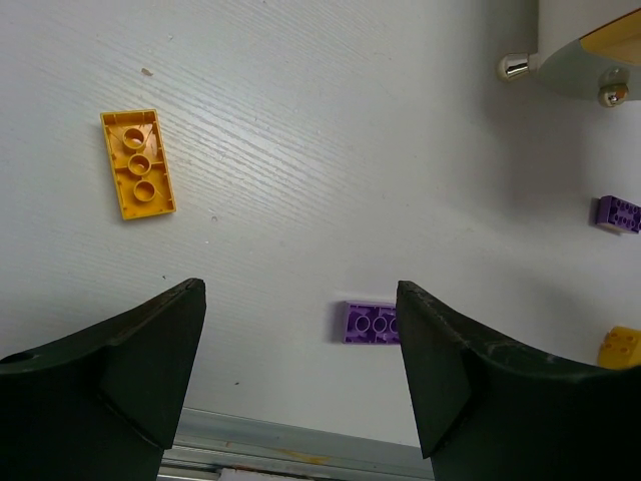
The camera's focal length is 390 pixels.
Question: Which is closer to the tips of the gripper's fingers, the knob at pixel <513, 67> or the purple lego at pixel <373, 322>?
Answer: the purple lego

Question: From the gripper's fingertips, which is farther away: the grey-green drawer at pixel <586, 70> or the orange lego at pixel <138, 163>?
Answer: the grey-green drawer

